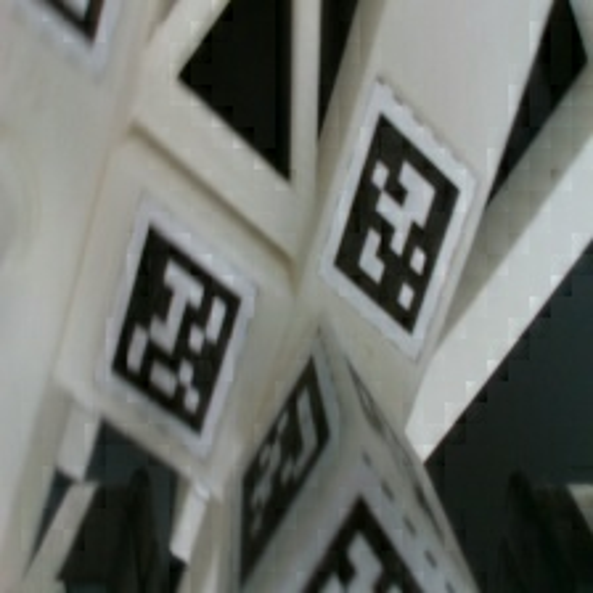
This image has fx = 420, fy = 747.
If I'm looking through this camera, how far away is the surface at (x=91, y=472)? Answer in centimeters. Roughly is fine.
20 centimeters
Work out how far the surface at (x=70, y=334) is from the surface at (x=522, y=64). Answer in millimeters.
97 millimeters
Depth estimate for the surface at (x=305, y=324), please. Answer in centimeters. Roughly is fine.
9 centimeters
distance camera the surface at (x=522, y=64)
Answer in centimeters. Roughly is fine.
9 centimeters
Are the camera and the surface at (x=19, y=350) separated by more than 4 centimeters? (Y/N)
Y
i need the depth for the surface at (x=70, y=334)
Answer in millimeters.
85 millimeters
